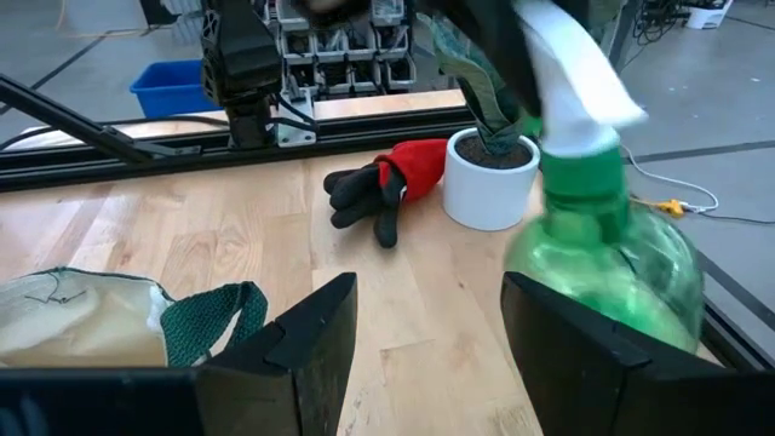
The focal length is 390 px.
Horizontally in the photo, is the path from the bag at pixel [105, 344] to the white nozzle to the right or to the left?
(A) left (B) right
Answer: (B)
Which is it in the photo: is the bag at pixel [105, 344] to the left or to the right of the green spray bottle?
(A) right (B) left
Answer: (B)
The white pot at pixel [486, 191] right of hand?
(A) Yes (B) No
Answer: (A)
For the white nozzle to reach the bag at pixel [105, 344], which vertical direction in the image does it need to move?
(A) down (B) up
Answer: (A)
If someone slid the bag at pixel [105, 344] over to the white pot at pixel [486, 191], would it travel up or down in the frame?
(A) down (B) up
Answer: (B)
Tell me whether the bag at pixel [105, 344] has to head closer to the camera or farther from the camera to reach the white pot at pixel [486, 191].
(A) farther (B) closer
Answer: (A)
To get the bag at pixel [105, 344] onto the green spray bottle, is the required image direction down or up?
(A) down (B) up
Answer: (B)
